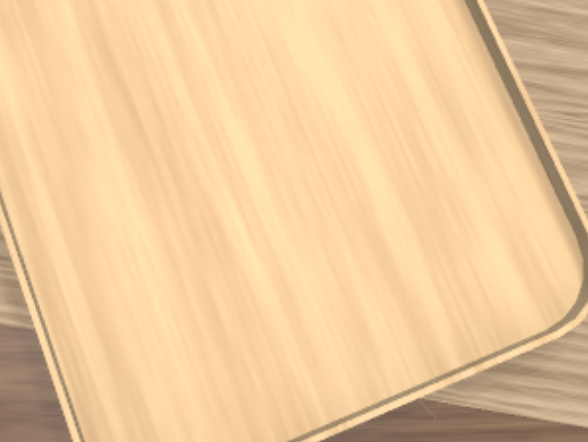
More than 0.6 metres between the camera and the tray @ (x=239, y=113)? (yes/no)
No.
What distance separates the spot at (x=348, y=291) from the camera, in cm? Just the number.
28.4
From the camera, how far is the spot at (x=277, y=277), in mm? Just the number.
280
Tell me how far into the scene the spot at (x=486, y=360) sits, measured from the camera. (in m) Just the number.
0.282
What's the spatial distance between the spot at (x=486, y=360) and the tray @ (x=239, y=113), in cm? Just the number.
12.4
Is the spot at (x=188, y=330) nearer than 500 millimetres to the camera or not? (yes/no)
Yes.
